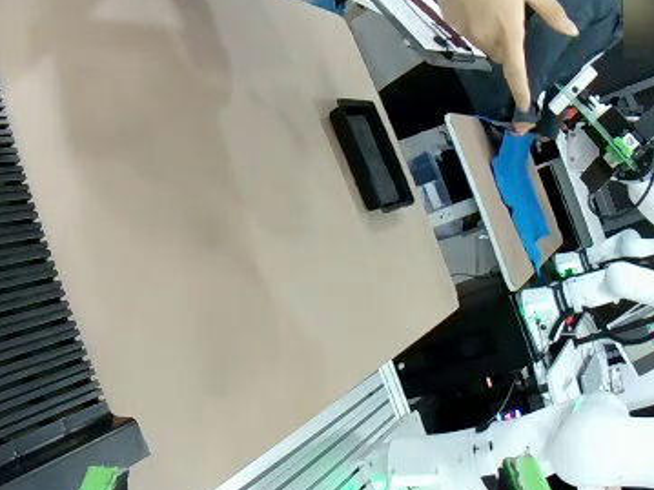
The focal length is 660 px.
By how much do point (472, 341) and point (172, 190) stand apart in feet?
5.84

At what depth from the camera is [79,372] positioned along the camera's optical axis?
44.7 centimetres

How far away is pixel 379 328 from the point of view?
90.7cm

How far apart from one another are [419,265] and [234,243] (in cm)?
47.2

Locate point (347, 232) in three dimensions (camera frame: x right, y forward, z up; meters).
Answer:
(0.028, 0.923, 0.018)

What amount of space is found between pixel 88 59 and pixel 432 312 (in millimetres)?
691

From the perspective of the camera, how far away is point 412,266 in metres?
1.07

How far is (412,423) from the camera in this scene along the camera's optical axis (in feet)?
3.70

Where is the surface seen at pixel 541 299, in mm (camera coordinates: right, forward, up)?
(703, 2075, -172)

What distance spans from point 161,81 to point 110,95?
8.9 centimetres

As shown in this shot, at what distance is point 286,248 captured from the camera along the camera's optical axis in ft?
2.56

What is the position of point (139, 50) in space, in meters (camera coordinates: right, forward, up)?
(-0.201, 0.672, 0.212)

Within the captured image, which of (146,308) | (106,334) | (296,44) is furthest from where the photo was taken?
(296,44)

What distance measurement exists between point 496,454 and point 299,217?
0.50 meters

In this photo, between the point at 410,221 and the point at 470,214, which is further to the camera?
the point at 470,214

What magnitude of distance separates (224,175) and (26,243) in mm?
309

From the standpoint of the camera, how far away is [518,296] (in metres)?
2.05

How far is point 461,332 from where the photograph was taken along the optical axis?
7.462 feet

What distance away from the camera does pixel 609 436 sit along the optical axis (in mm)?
850

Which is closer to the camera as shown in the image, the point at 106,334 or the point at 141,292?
the point at 106,334

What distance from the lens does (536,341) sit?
2.06m

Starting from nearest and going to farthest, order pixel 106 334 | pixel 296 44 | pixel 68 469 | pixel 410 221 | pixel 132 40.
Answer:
1. pixel 68 469
2. pixel 106 334
3. pixel 132 40
4. pixel 296 44
5. pixel 410 221

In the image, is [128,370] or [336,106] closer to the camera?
[128,370]
